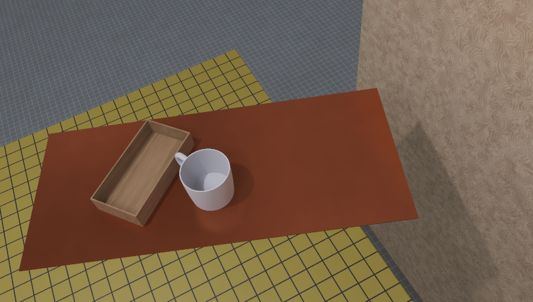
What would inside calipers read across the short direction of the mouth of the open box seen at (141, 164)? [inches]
3.4 inches.
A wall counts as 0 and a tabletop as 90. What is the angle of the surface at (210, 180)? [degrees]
90°.
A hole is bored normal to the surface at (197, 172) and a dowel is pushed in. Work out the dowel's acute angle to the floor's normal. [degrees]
86°.
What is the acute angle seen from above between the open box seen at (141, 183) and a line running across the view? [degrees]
66°.
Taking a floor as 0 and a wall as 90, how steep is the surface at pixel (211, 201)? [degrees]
87°.
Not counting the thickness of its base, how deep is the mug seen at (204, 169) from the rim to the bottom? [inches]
2.5 inches.
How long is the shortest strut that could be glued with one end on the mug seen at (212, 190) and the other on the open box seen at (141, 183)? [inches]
0.2 inches.
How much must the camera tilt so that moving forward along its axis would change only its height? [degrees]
36°.
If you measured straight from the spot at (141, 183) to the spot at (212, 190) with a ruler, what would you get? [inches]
6.5 inches.
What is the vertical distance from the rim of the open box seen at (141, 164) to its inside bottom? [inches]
1.3 inches.
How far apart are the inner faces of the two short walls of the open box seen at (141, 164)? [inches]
6.7 inches.
